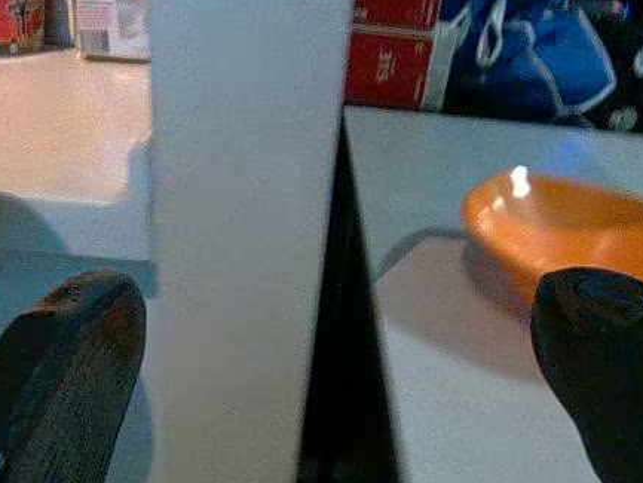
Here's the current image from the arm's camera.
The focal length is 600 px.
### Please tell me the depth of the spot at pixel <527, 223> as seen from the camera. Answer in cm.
48 cm

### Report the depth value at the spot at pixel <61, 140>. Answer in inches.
16 in

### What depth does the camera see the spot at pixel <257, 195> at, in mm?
322 mm

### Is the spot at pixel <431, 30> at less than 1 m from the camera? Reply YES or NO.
YES

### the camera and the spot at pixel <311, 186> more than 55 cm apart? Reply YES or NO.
NO

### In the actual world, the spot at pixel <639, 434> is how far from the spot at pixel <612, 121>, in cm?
101 cm

